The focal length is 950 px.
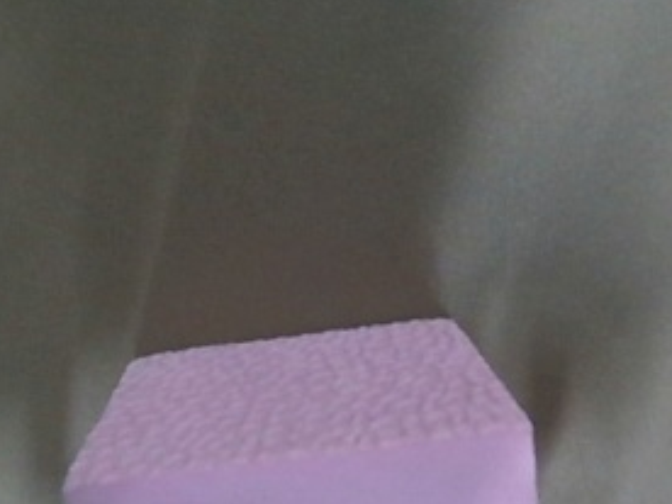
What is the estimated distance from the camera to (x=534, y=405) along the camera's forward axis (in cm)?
18.0

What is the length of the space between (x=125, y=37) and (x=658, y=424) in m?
0.123

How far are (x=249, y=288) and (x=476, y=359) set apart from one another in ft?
0.150

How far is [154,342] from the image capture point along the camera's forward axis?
0.174 m

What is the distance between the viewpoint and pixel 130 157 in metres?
0.168

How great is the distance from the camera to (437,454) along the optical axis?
120 mm

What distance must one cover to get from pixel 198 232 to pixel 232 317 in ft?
0.055

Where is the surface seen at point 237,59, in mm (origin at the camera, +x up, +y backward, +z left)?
(34, -167, 17)

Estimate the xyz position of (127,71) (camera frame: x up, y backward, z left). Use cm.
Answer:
(3.2, -16.6, 3.7)

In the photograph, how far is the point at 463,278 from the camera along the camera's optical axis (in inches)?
6.90

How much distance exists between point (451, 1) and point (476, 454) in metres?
0.085

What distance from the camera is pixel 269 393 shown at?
145 millimetres

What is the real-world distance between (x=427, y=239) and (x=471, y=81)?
3.0 cm

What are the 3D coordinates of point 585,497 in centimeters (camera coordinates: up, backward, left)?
(-4.8, -18.3, -4.9)

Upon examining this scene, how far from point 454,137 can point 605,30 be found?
1.34 inches

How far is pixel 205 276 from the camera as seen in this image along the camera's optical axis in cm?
17.2

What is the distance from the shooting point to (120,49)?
0.543 feet

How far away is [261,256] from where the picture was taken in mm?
172
